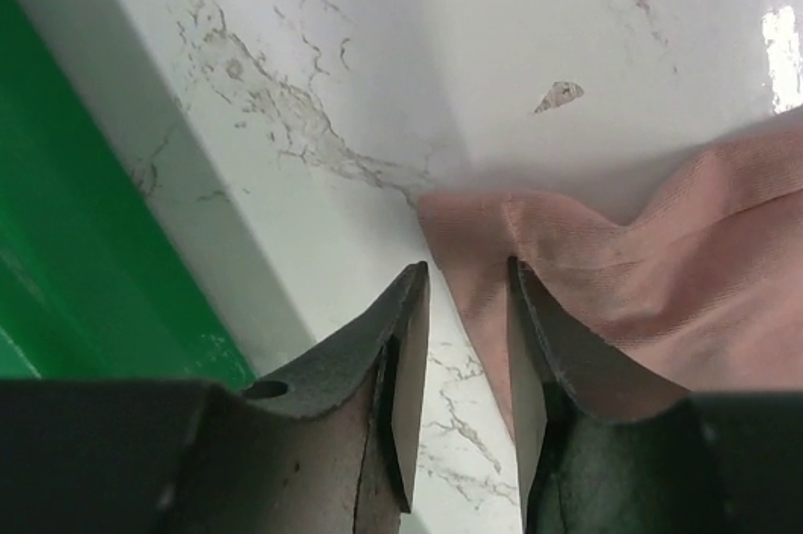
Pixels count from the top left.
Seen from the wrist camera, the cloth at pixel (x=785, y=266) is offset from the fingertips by 0.078m to the right.
